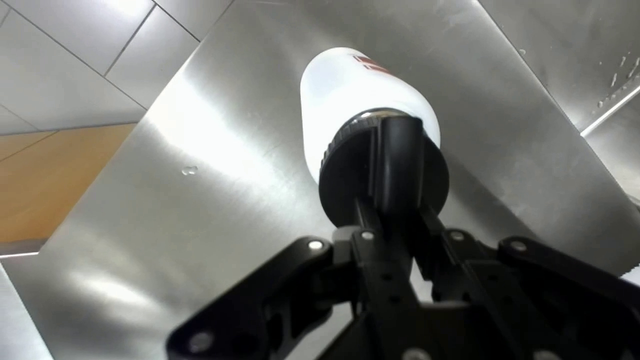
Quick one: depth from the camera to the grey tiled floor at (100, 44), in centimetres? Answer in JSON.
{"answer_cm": 121.5}
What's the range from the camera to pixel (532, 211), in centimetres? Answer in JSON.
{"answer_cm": 52.7}
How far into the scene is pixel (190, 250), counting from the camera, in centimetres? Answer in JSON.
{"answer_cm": 50.5}
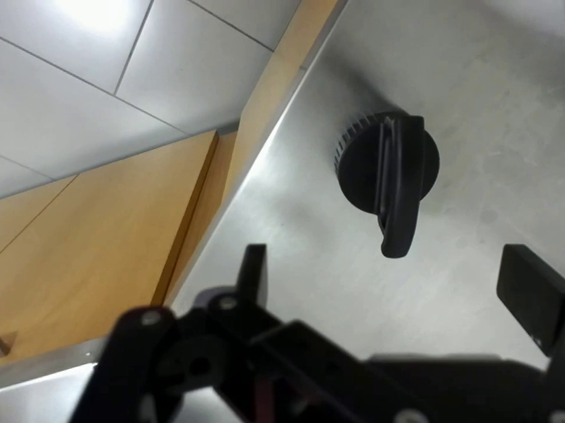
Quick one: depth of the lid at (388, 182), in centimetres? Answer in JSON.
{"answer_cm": 26.0}
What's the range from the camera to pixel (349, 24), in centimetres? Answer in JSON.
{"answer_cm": 26.6}
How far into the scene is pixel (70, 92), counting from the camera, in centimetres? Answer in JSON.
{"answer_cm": 118.3}
